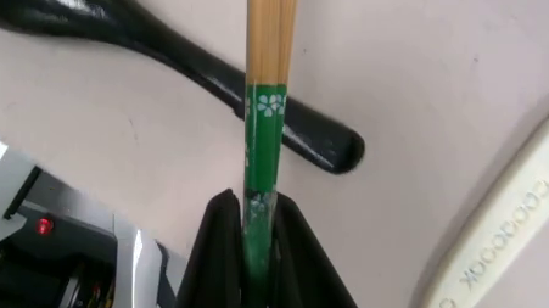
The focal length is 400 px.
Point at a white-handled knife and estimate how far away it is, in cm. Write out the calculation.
Location: (517, 227)
Edges: (495, 182), (546, 222)
Size in pixels = √((546 - 495)² + (222 - 182)²) = 65 px
Actual size ≈ 2.4 cm
Distance = focal length × actual size / size in pixels = 400 × 2.4 / 65 = 14.8 cm
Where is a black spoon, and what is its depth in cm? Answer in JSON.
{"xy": [164, 50], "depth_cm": 13.1}
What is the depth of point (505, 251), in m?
0.152
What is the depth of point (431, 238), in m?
0.157
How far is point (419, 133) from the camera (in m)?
0.145
